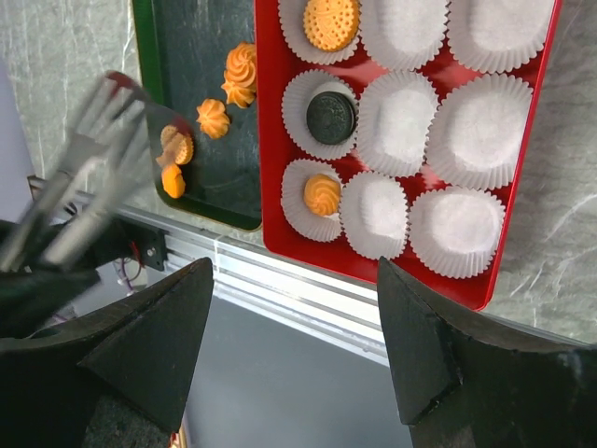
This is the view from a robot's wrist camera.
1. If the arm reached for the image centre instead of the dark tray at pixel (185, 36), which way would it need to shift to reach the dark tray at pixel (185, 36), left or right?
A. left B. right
A
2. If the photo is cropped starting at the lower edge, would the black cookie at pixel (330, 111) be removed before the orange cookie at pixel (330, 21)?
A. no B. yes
B
